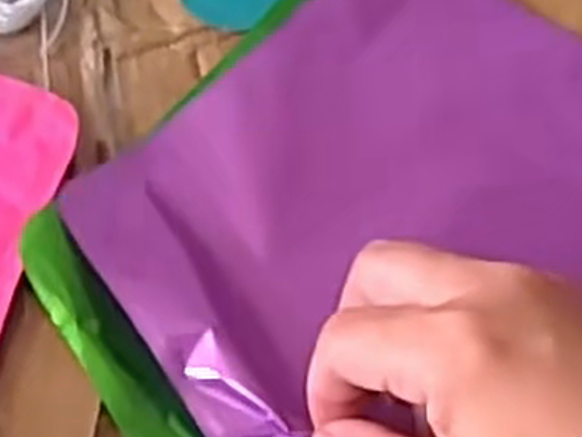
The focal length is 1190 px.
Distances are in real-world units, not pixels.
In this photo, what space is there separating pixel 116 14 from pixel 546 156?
0.529 ft

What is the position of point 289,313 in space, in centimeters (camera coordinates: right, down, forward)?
(-0.1, 3.0, 36.5)

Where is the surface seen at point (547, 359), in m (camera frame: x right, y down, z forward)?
(0.061, 0.034, 0.285)

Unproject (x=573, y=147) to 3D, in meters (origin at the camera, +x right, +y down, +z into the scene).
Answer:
(0.095, -0.024, 0.408)

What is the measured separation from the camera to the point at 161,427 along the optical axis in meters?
0.368

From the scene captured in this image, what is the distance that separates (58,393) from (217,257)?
0.218 feet

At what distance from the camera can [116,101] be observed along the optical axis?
42.1 centimetres

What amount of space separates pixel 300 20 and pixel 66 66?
0.085 m

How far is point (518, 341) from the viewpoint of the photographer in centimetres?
28.7

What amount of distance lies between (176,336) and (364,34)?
0.132 meters

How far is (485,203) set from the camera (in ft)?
1.286

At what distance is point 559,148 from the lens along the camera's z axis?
407mm

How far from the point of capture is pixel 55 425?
0.365 meters

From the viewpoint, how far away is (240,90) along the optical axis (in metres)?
0.412

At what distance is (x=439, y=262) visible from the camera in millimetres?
317

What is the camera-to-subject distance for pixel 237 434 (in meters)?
0.350

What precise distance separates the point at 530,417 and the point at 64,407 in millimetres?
156
